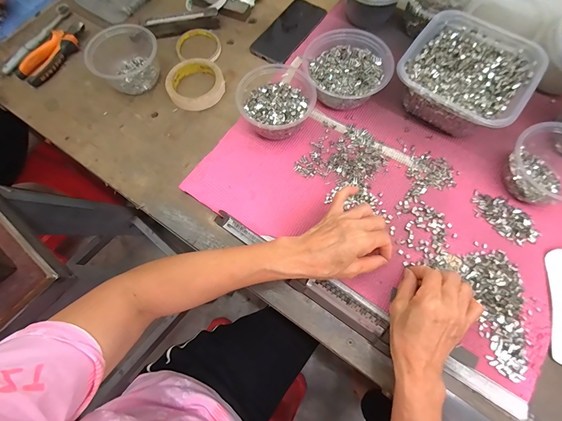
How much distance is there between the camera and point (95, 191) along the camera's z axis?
1118mm

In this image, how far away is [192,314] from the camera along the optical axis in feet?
3.397

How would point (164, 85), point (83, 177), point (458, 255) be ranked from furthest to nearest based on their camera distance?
point (83, 177) → point (164, 85) → point (458, 255)

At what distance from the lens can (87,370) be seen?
0.806 ft

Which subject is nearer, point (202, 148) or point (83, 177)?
point (202, 148)

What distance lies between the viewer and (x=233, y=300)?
1061mm

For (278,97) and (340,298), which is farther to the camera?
(278,97)

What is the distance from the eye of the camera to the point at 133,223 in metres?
0.999

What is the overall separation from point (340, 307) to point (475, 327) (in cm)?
17.1

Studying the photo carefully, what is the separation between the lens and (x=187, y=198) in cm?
44.6

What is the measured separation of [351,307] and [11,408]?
323 millimetres

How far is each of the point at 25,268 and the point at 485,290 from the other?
0.666m

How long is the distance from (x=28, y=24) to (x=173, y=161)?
45.5 cm

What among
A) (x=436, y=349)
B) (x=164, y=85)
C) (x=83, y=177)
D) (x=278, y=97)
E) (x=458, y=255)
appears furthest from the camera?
(x=83, y=177)

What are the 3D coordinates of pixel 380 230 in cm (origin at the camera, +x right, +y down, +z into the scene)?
(12.3, 2.5, 35.3)

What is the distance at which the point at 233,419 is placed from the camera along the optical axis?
0.424 metres

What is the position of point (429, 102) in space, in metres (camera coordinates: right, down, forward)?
(0.214, -0.155, 0.412)

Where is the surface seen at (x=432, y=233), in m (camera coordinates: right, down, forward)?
(0.213, 0.032, 0.402)

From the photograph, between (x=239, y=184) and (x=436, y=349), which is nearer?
(x=436, y=349)

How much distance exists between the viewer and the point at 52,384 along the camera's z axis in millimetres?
221

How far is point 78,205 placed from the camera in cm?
73.6

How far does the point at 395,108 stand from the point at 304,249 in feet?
0.987

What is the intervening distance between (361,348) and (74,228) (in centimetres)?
82.6
